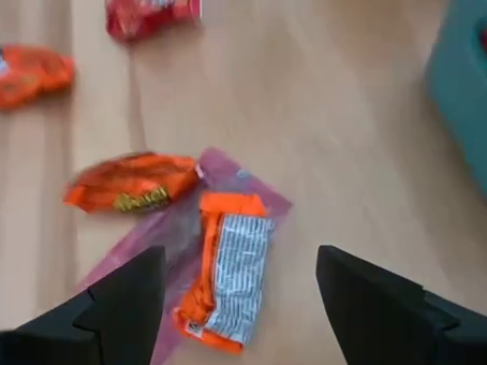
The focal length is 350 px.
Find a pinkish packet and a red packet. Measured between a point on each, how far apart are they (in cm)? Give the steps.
Pinkish packet: at (168, 229), depth ≈ 19.4 cm
Red packet: at (133, 26), depth ≈ 24.8 cm
Offset in the image plane ≈ 14.3 cm
Depth offset = 24.8 − 19.4 = 5.4 cm
Distance = √(offset in the image plane² + depth offset²) = √(14.3² + 5.4²) = 15.3 cm
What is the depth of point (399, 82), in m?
0.220
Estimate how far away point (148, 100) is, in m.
0.237
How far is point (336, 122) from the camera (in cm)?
21.3
